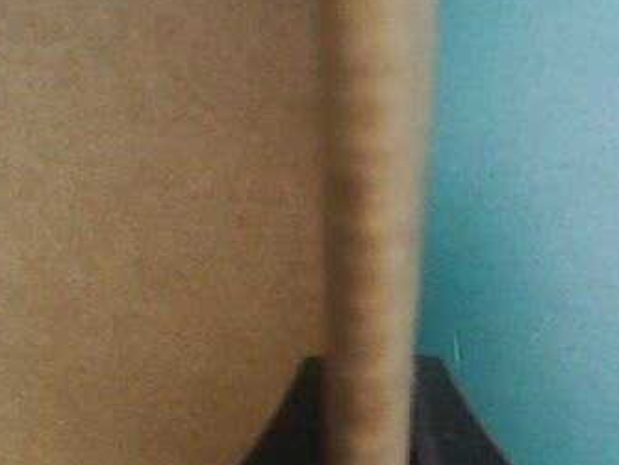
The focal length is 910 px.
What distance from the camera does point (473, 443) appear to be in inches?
3.80

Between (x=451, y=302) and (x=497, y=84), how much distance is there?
0.275 ft

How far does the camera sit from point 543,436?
1.023ft

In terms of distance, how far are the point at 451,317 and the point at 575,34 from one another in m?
0.12

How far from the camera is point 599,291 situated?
31.5 centimetres

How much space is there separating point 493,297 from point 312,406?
0.755 feet

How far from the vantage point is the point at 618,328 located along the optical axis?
312 millimetres

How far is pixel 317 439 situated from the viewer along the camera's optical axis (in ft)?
0.32

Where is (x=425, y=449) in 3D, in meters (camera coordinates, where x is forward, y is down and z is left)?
(0.095, 0.022, -0.012)

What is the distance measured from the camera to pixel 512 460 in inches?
12.32

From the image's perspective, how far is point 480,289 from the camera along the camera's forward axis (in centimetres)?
32.6

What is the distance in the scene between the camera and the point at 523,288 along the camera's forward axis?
1.057ft

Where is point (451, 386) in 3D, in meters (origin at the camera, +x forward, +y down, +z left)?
(0.108, 0.018, -0.017)

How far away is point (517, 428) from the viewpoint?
31.4cm

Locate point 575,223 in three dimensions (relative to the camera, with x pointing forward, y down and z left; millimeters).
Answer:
(321, -3, -95)
